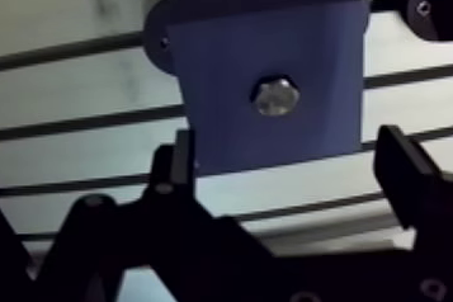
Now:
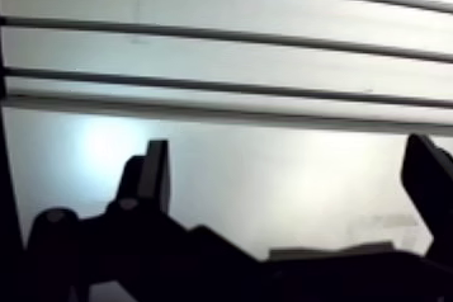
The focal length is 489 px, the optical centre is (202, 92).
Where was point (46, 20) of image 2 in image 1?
[45, 182]
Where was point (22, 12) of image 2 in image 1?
[12, 181]
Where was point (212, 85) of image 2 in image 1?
[271, 210]
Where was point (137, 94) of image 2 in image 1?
hidden
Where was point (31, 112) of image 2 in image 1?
hidden
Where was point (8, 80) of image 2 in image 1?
[26, 244]
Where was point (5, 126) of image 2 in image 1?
hidden
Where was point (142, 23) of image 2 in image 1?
hidden
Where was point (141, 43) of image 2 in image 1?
hidden
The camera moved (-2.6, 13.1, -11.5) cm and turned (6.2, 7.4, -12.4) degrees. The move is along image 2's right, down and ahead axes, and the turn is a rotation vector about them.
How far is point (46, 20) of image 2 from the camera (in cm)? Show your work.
Same point in image 1: (45, 182)
Lens distortion: too large to triangulate
Estimated depth ≈ 41.5 cm
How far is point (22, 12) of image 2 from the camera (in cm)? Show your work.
Same point in image 1: (12, 181)
Lens distortion: too large to triangulate
Estimated depth ≈ 40.4 cm
